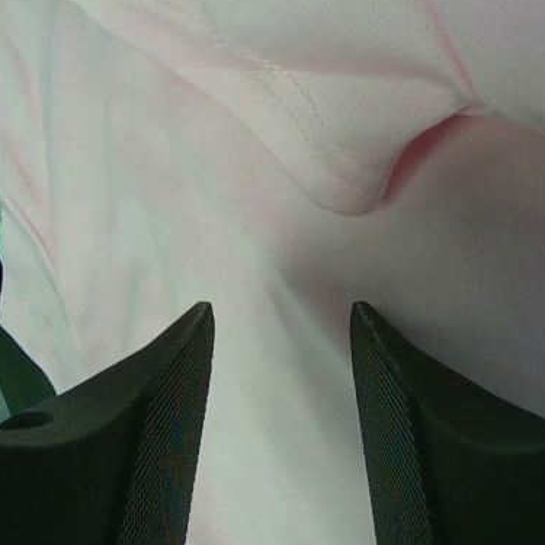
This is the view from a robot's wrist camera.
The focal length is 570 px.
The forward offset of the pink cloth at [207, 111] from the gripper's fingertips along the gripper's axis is 60 mm.
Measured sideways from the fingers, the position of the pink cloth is 23 mm to the left.
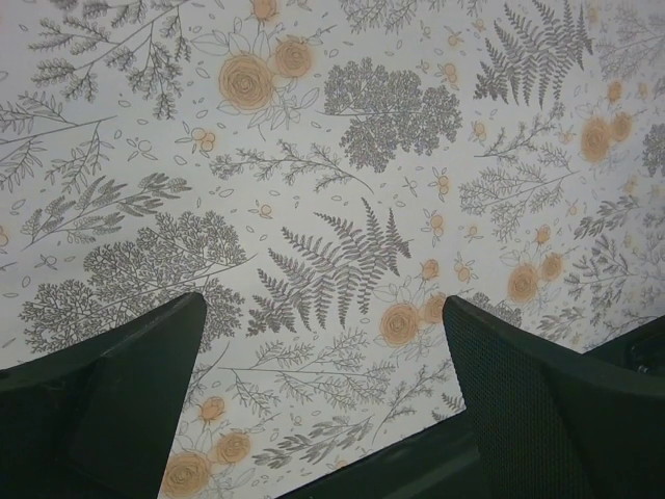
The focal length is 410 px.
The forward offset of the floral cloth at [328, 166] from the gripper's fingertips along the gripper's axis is 179 mm.
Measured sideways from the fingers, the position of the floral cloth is 4 mm to the right.
